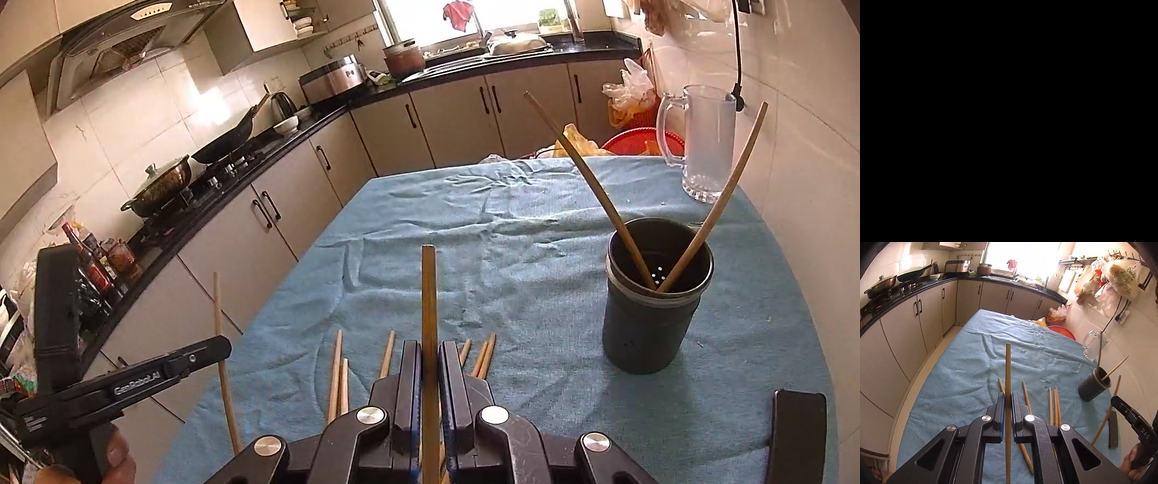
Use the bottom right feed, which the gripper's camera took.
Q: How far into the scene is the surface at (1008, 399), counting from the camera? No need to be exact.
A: The camera is 0.12 m from the surface at (1008, 399).
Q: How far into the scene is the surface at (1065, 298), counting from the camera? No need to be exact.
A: The camera is 1.20 m from the surface at (1065, 298).
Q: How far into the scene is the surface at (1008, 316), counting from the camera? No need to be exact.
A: The camera is 0.54 m from the surface at (1008, 316).
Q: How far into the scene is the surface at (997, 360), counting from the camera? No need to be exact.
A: The camera is 0.33 m from the surface at (997, 360).
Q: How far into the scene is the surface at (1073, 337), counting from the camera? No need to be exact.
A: The camera is 0.86 m from the surface at (1073, 337).
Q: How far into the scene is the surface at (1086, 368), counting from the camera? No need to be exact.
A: The camera is 0.43 m from the surface at (1086, 368).
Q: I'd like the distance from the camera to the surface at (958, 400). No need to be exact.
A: Somewhere near 0.22 m.
